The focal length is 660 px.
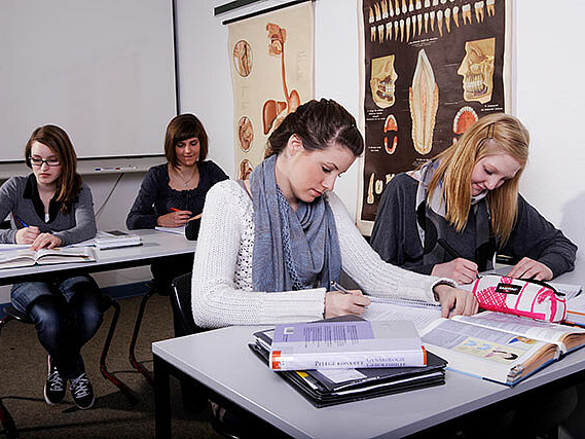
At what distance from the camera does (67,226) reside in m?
2.90

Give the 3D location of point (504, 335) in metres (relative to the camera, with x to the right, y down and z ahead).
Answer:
(0.44, 0.24, 1.36)

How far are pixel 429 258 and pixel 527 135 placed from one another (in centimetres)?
51

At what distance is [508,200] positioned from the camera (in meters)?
2.20

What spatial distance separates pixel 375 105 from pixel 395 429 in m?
2.27

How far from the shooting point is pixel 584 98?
7.41 feet

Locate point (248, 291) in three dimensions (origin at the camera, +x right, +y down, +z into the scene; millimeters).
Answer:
(-114, 185, 1696)

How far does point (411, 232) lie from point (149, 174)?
1.70 m

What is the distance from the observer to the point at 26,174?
3.81 metres

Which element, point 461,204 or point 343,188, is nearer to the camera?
point 461,204

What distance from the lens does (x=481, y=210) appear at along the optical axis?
2.21 meters

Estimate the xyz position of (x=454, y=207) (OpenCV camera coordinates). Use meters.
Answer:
(0.53, -0.04, 2.15)

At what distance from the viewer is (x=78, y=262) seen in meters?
2.40

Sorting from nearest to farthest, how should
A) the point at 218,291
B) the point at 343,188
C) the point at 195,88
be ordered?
the point at 218,291 → the point at 343,188 → the point at 195,88

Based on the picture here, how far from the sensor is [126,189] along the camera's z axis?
4414 millimetres

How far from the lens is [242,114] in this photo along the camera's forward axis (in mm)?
3995

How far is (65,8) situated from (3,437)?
265 centimetres

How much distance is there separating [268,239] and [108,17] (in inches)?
119

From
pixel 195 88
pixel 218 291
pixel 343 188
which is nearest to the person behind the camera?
pixel 218 291

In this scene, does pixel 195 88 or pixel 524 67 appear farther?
pixel 195 88

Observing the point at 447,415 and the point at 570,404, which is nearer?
the point at 447,415

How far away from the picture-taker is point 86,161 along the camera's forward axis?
4167 millimetres

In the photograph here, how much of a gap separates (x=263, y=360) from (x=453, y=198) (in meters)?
1.11
